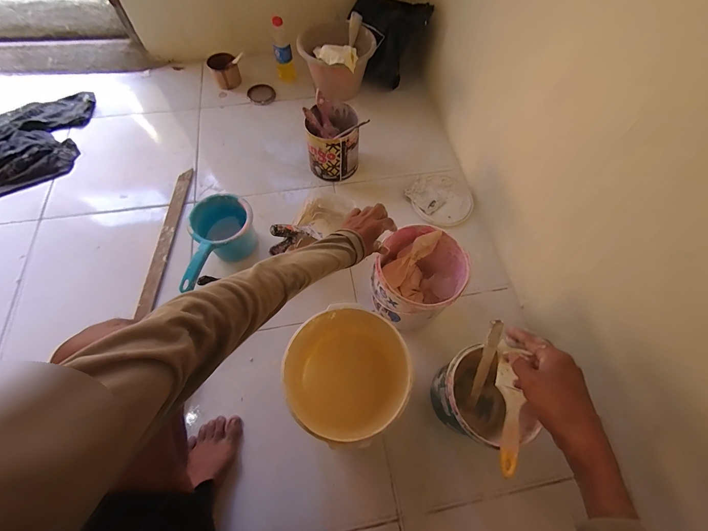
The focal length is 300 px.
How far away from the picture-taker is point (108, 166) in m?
0.93

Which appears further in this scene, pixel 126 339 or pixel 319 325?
pixel 319 325

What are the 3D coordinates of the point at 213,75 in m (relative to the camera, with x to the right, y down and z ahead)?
(-0.511, -0.695, 1.087)

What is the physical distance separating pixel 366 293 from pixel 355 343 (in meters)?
0.16

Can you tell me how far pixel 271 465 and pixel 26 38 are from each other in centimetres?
163.8

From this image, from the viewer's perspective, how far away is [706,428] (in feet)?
1.71

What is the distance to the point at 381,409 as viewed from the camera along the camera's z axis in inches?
23.01

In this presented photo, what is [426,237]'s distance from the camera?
0.62 meters

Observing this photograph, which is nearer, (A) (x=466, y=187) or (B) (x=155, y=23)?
(A) (x=466, y=187)

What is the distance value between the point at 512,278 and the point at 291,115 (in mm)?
865

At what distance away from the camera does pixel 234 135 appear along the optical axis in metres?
0.98

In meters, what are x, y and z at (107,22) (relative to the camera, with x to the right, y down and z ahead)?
(-0.883, -0.871, 1.069)

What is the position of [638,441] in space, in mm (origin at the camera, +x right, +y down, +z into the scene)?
(589, 363, 617)

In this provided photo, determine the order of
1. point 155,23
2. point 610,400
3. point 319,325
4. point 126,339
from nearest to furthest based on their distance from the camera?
point 126,339, point 319,325, point 610,400, point 155,23

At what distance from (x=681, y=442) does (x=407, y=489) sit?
0.52 m

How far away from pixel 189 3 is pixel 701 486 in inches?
69.85

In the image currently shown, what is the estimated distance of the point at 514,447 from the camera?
1.507 ft

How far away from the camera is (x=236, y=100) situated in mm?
1061

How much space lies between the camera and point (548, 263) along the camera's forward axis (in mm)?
712

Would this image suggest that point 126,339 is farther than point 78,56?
No

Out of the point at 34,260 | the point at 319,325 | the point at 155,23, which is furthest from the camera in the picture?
the point at 155,23

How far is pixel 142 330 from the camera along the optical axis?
0.25 meters

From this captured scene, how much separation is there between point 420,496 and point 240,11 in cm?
153.9
